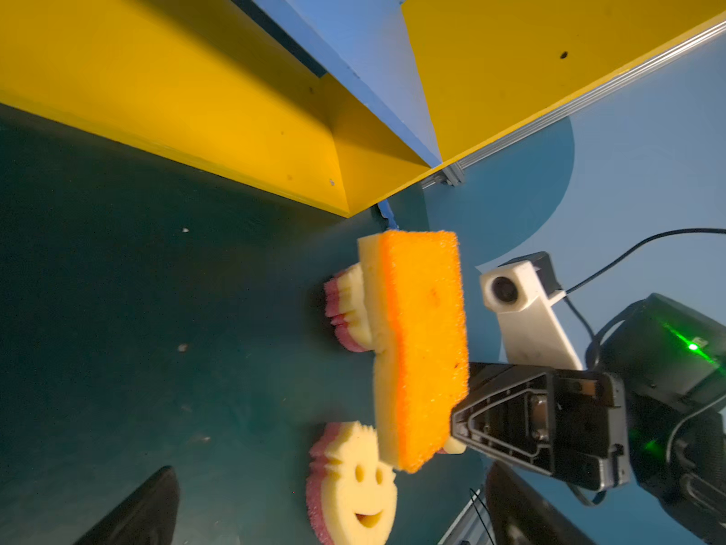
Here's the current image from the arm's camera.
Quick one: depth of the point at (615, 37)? The camera is 30.8 centimetres from the point at (615, 37).
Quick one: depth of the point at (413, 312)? The camera is 16.2 centimetres from the point at (413, 312).
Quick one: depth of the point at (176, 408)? The camera is 18.3 centimetres from the point at (176, 408).
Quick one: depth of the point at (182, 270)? The camera is 21.5 centimetres from the point at (182, 270).
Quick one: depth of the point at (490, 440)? The camera is 19.5 centimetres from the point at (490, 440).
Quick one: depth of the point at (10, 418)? The camera is 12.1 centimetres from the point at (10, 418).
